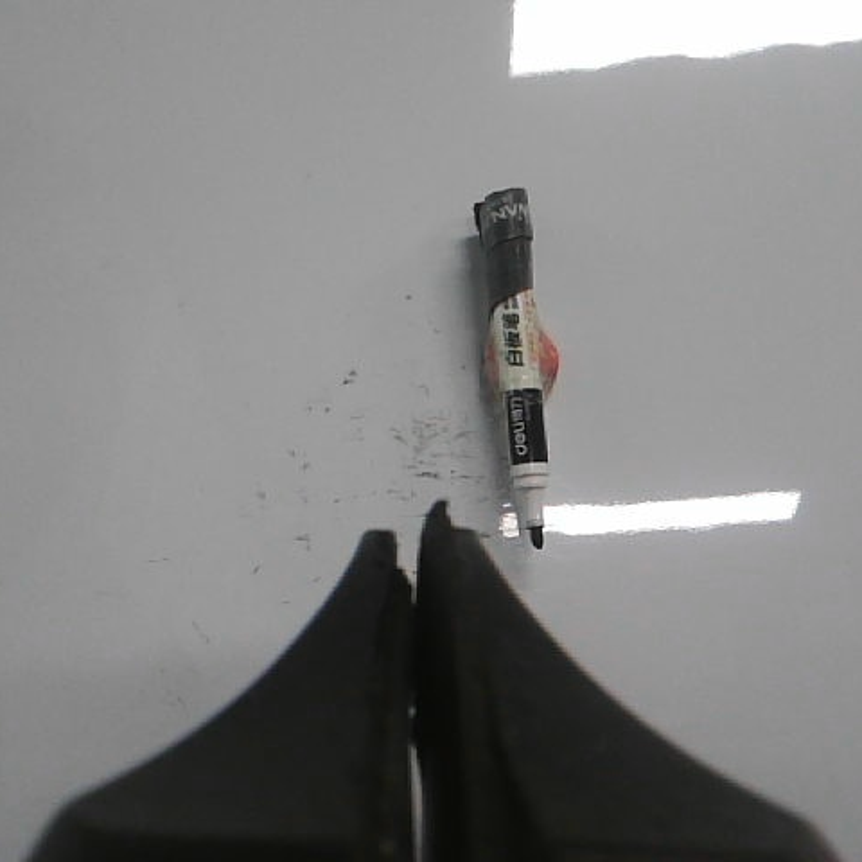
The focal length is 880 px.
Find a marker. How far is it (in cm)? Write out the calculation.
Pixel: (519, 349)
Endpoints: (508, 189), (537, 547)
Size in pixels = sqrt((537 - 508)^2 + (547 - 189)^2) = 359 px
True size ≈ 13.5 cm
Distance from the camera = focal length * true size / size in pixels = 880 * 13.5 / 359 = 33.1 cm
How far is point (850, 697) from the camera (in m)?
0.32
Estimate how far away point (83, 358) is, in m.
0.36
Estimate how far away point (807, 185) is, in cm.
36.5
